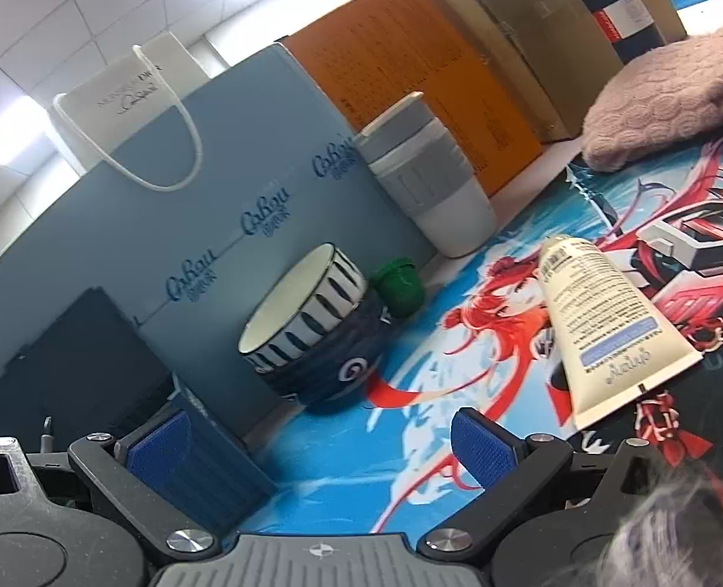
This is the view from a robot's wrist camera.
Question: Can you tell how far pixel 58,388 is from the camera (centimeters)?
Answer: about 30 cm

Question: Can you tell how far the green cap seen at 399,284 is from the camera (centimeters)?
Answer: about 36 cm

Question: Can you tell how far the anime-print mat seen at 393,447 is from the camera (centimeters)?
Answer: about 23 cm

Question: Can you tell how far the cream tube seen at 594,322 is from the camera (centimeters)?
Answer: about 17 cm

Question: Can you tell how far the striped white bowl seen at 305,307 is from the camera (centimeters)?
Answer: about 28 cm

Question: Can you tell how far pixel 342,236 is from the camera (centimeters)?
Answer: about 40 cm

